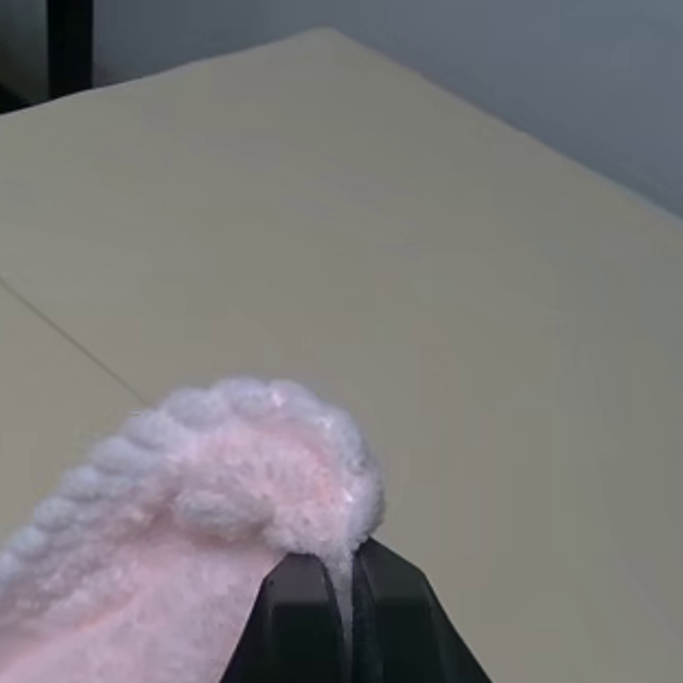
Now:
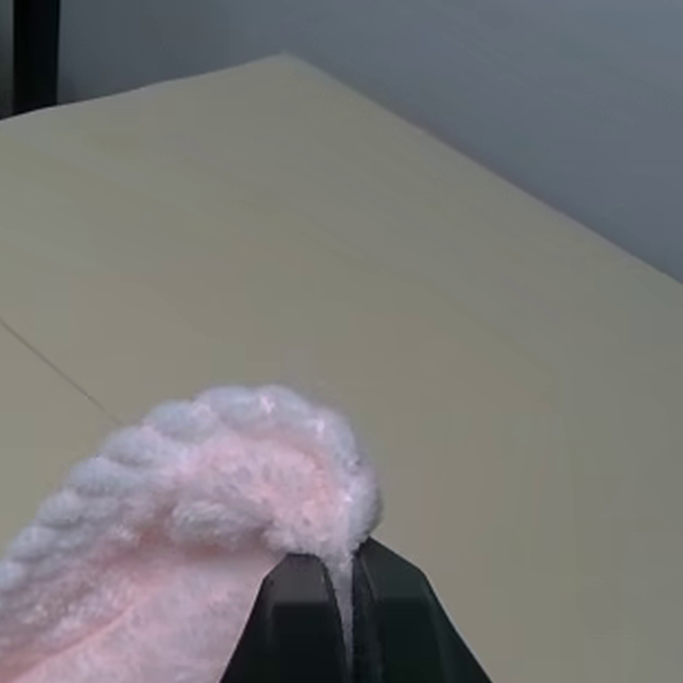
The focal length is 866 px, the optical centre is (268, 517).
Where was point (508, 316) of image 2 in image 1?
[563, 291]
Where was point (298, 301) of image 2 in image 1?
[342, 282]
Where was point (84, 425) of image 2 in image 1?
[123, 418]
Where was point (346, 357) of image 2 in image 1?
[394, 340]
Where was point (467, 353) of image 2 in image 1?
[520, 332]
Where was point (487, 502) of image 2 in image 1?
[545, 489]
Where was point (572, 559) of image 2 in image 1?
[638, 547]
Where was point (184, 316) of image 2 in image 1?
[225, 301]
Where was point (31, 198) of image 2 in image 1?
[66, 184]
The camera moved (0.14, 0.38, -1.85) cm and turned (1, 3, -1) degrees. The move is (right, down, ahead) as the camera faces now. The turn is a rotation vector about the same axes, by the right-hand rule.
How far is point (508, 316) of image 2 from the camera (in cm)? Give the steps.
Same point in image 1: (563, 291)
Lens distortion: small
Without the rotation = (563, 291) rotated by (-1, -3, 1) degrees = (516, 315)
Disparity in x = 516 − 508 = 8 px, too small to triangulate
Depth by eye ≈ 65.6 cm
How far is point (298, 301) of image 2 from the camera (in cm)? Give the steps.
Same point in image 1: (342, 282)
Lens distortion: small
Without the rotation = (342, 282) rotated by (-1, -3, 1) degrees = (300, 300)
Disparity in x = 300 − 298 = 2 px, too small to triangulate
Depth by eye ≈ 59.5 cm
